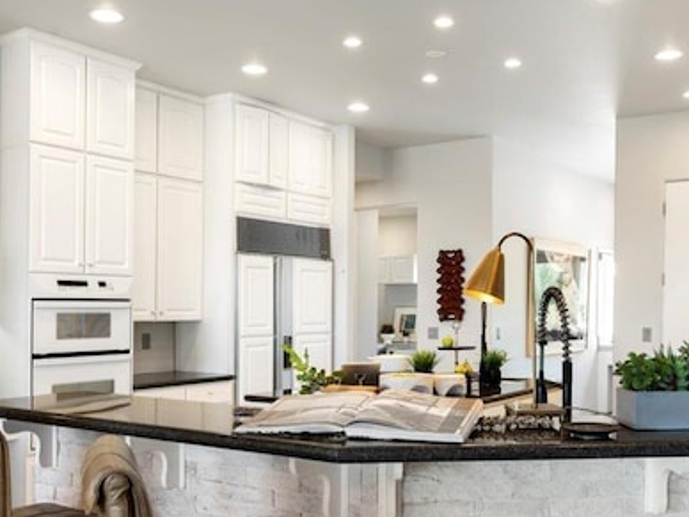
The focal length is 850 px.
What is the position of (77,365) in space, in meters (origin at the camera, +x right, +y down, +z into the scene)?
(-1.50, 0.60, 4.82)

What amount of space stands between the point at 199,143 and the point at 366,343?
323cm

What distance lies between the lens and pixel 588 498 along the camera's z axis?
6.62ft

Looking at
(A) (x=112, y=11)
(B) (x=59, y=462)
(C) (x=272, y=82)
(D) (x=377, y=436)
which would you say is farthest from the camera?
(C) (x=272, y=82)

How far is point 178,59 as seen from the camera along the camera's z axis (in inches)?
206

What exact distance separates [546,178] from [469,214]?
4.51ft

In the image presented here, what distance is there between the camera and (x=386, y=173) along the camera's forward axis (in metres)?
8.20

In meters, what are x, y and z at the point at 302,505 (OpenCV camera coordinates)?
(-0.11, 0.63, 2.19)

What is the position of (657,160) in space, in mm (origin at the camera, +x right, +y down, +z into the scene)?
(2426, -756, 6587)

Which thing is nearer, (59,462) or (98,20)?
(59,462)

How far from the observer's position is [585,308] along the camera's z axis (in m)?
9.58

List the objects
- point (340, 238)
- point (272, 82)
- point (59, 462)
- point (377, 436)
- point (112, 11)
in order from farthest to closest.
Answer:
1. point (340, 238)
2. point (272, 82)
3. point (112, 11)
4. point (59, 462)
5. point (377, 436)

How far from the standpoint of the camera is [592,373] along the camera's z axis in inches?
382

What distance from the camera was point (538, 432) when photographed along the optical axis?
1.93 metres

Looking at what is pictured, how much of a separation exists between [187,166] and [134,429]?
4051 mm

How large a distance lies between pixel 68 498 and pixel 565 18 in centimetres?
335

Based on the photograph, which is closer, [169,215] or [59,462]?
[59,462]

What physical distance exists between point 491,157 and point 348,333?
203 centimetres

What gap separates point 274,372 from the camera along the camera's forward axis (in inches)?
251

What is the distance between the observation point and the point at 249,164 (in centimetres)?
620

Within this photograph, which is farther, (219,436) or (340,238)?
(340,238)

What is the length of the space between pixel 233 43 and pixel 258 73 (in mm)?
641

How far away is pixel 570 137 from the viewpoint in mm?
7547
